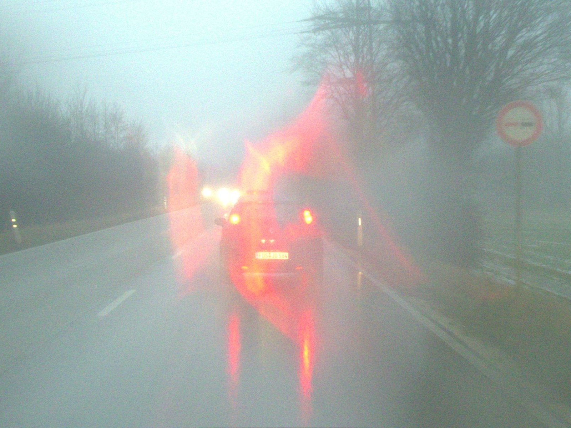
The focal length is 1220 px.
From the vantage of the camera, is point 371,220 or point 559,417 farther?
point 371,220

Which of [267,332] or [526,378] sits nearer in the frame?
[526,378]

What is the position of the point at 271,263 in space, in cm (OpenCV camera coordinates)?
(-21, 74, 1828)

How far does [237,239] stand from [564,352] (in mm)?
7655

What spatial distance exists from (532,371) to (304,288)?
7975 mm

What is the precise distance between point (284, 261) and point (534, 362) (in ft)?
24.2

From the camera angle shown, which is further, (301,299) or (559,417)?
(301,299)

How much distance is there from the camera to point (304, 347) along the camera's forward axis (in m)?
18.4

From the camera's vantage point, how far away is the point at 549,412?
29.0 ft

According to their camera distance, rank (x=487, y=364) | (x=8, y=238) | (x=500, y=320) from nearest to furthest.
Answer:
1. (x=487, y=364)
2. (x=500, y=320)
3. (x=8, y=238)

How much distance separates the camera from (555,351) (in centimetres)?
1144

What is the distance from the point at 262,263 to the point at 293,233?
0.64 meters

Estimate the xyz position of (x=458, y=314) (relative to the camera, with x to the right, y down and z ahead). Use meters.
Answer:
(2.18, 1.26, 15.48)

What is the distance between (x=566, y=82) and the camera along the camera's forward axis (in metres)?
15.3

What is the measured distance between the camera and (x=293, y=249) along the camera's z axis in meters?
18.3

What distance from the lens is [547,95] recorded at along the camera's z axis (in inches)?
606

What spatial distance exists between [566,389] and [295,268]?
878 centimetres

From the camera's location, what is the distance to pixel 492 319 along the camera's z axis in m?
13.6

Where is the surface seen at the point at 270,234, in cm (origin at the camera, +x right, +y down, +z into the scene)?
(-22, 30, 1826)

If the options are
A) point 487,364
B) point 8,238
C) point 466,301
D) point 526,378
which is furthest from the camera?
point 8,238

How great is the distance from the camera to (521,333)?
12.9 meters

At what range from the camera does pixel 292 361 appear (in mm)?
18254

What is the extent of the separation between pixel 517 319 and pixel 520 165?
2.42m
